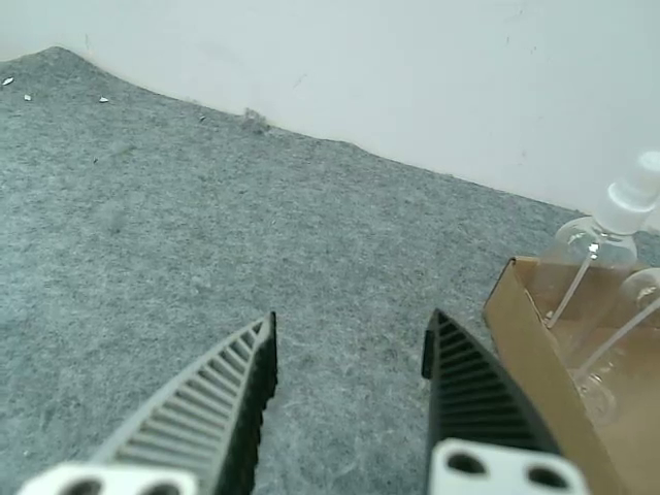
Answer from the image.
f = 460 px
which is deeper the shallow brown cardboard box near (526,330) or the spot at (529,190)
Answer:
spot at (529,190)
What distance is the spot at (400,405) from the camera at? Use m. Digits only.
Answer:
0.321
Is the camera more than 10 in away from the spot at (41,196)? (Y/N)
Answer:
Y.
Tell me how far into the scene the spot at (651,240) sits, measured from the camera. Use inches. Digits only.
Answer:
20.3
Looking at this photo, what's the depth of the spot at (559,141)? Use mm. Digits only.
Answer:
533
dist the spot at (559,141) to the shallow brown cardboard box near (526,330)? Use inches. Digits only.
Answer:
11.8
